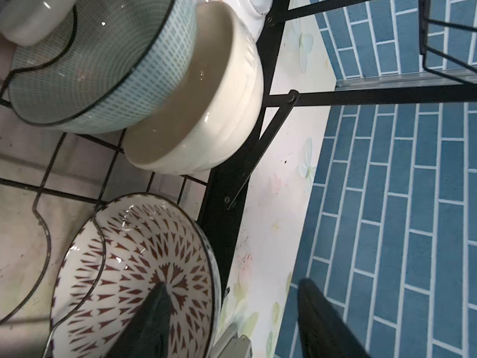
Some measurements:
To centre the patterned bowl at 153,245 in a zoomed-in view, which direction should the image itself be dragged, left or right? right
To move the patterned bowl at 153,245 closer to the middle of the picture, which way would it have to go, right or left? right
